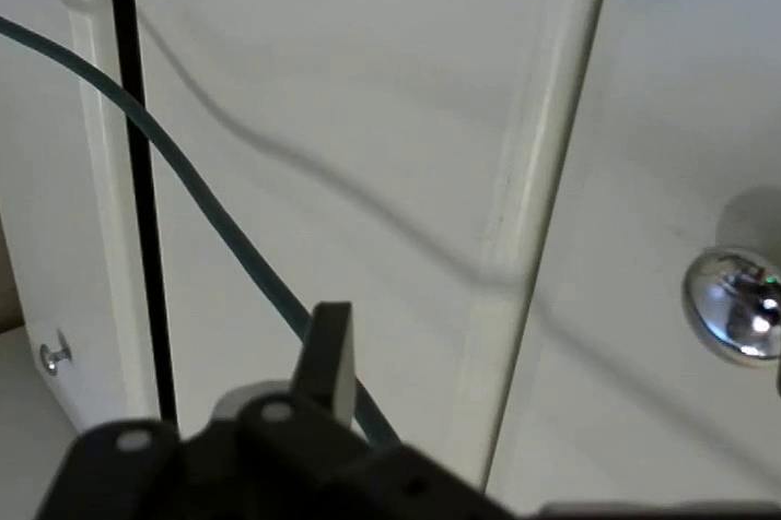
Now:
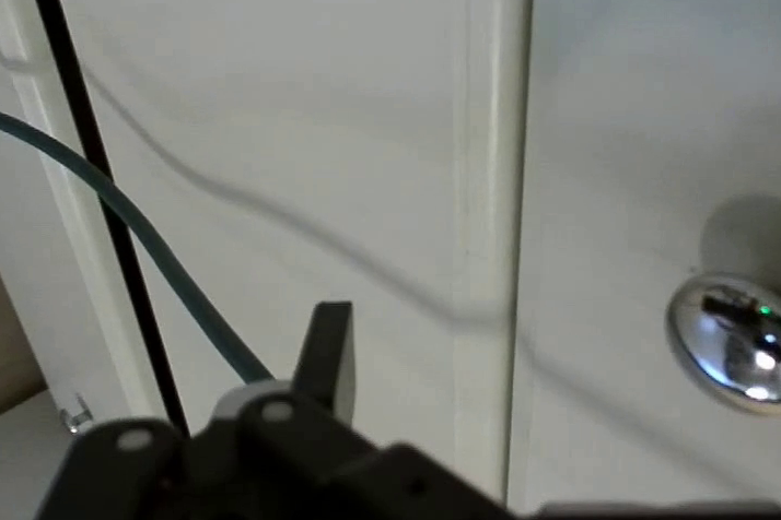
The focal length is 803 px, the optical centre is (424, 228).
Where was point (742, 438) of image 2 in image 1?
[725, 401]
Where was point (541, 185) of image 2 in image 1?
[582, 164]
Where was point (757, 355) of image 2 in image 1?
[755, 320]
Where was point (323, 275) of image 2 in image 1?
[349, 228]
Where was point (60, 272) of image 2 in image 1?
[74, 207]
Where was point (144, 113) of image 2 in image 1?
[200, 62]
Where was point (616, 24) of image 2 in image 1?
[675, 31]
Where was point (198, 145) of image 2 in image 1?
[250, 98]
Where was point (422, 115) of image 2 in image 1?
[483, 91]
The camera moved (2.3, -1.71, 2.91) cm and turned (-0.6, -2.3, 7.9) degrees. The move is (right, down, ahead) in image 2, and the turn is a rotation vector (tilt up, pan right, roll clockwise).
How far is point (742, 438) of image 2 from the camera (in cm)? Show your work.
In image 1: (725, 401)
Lens distortion: small
Without the rotation = (725, 401) rotated by (0.6, 2.3, -7.9) degrees = (782, 349)
Disparity in y = 349 - 438 = -89 px
Pixels from centre = 349 - 228 = 121 px
Depth = (focal length * move down - pixels from centre * move ahead) / disparity = (803 * (-1.71) - 121 * 2.91) / (-89) = (-1373.13 - 352.11) / (-89) = -1725.24 / (-89) = 19.4 cm
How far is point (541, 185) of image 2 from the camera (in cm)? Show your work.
In image 1: (582, 164)
Lens distortion: small
Without the rotation = (582, 164) rotated by (0.6, 2.3, -7.9) degrees = (605, 131)
Disparity in x = 605 - 541 = 64 px
Pixels from centre = 605 - 424 = 181 px
Depth = (focal length * move right - pixels from centre * move ahead) / disparity = (803 * 2.3 - 181 * 2.91) / 64 = (1846.9 - 526.71) / 64 = 1320.19 / 64 = 20.6 cm
